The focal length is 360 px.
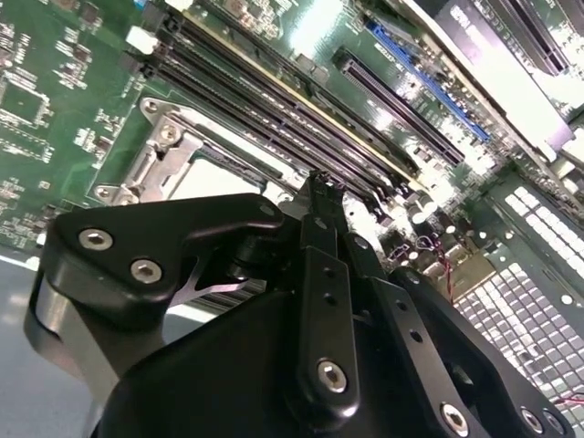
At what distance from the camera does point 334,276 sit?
0.094 meters

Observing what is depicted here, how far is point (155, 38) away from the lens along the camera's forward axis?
132mm

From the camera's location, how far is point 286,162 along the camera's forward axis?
19.2cm

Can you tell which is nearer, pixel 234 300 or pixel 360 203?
pixel 360 203

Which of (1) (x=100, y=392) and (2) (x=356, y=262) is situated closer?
(1) (x=100, y=392)

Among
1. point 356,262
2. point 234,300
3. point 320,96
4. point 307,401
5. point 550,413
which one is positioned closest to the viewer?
point 307,401

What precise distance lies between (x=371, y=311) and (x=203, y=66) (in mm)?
120

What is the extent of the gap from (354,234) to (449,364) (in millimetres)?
52

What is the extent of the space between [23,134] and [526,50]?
23.5 centimetres

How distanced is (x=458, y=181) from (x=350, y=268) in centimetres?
13.9

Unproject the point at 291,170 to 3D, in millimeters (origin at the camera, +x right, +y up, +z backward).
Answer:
(0, 25, -195)

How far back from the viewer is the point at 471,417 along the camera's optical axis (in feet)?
0.220

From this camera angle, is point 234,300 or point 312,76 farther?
point 234,300

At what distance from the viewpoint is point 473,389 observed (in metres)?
0.089

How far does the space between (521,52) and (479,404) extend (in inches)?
6.24

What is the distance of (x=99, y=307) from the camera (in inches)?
2.75

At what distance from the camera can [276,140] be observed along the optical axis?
0.589 feet

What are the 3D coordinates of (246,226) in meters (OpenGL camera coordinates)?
(-0.013, -0.003, -0.104)

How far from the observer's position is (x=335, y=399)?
0.060m

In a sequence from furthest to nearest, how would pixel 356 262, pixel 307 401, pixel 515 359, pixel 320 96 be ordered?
1. pixel 515 359
2. pixel 320 96
3. pixel 356 262
4. pixel 307 401

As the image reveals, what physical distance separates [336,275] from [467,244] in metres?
0.180

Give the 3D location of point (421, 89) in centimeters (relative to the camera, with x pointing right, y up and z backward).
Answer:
(6.4, 6.2, -17.7)

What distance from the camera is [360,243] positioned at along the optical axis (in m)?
0.127
